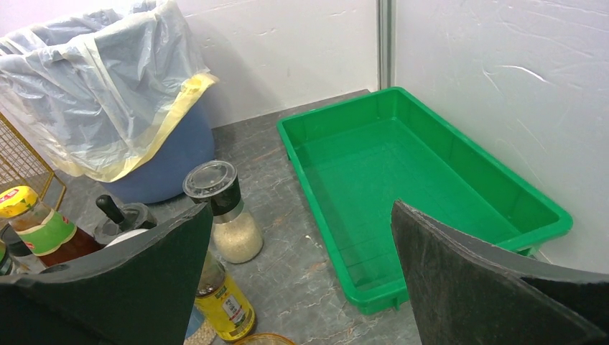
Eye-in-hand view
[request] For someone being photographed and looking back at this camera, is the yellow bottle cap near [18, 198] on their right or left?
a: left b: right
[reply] b: right
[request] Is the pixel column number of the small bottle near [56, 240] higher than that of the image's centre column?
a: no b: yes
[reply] a: no
